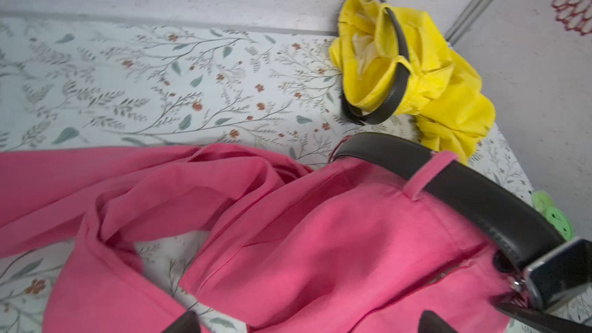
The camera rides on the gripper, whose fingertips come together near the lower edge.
Input: How far should the end effector advance along its axis to be level with the pink cloth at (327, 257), in cm?
Output: 10.0
Input: Left or right: which way must the jaws travel to line up with the pink cloth?
Output: right
